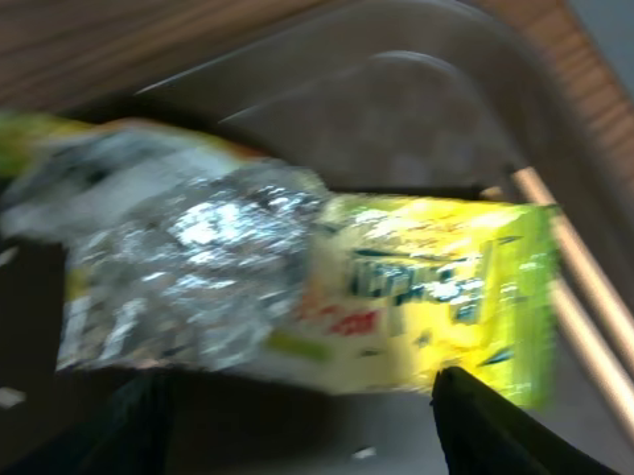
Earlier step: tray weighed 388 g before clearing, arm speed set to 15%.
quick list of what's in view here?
A crumpled yellow-green and silver wrapper, two thin wooden sticks, a dark tray, a wood-look surface and two black gripper fingertips.

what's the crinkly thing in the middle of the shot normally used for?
It's normally used to package and seal a product such as a snack.

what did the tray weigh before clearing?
The tray weighed 388 g before clearing.

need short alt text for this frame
Gripper above a crumpled wrapper on a dark tray

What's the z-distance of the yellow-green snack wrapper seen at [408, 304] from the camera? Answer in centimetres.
12 cm

